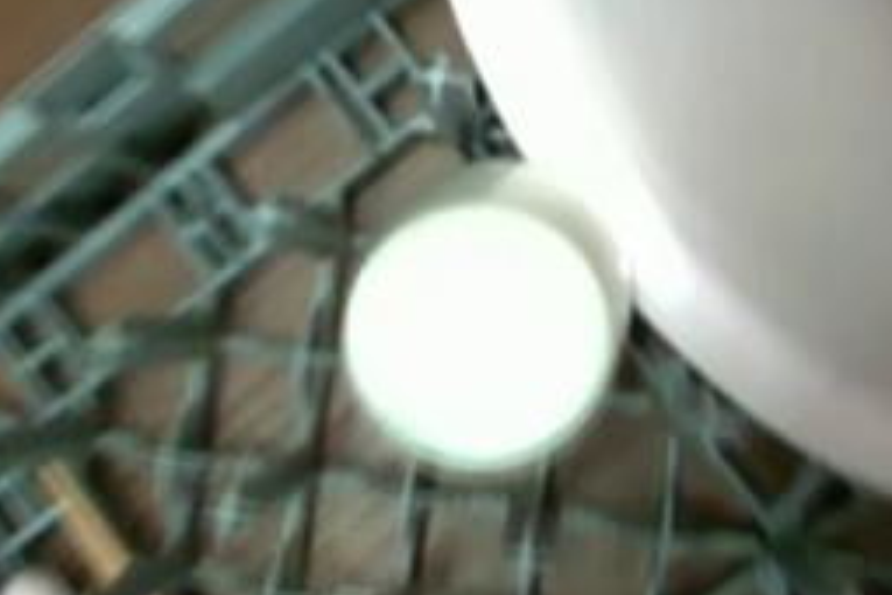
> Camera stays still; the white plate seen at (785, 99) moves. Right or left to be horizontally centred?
left
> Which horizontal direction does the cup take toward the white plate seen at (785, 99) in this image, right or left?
right
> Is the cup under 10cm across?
yes
